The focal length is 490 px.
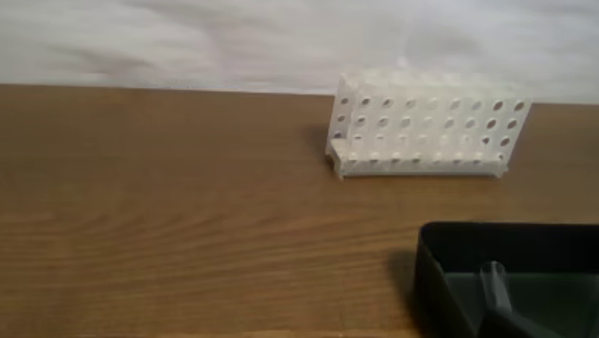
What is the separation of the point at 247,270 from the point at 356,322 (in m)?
0.084

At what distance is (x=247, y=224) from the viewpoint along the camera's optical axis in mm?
405

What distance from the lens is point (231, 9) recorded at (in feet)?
1.895

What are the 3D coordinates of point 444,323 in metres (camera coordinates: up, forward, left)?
(-0.096, 0.322, -0.089)

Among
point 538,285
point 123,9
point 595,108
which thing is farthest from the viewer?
point 595,108

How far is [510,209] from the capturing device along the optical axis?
19.09 inches

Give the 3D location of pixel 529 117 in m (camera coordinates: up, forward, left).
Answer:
(0.067, 0.684, -0.297)

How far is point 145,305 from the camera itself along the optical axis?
1.038ft

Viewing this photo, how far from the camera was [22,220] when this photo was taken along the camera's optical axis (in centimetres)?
36.5

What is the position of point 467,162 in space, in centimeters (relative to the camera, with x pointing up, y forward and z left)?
(0.7, 51.8, -16.5)

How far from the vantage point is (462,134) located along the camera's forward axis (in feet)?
1.637

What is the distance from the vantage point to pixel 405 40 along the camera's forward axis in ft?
2.109

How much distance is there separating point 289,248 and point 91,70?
1.203ft

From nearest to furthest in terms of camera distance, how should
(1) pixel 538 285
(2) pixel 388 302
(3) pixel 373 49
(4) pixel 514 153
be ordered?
(2) pixel 388 302 < (1) pixel 538 285 < (4) pixel 514 153 < (3) pixel 373 49

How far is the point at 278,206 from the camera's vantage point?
0.433 metres

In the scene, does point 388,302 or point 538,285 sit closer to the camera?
point 388,302

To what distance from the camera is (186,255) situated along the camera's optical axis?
0.364m

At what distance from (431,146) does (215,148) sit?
21.4 cm

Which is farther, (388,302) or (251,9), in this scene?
(251,9)

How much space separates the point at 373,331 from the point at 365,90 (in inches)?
8.41

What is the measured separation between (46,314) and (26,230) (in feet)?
0.293

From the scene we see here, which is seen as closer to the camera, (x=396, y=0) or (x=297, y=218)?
(x=297, y=218)

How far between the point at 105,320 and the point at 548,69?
25.75 inches
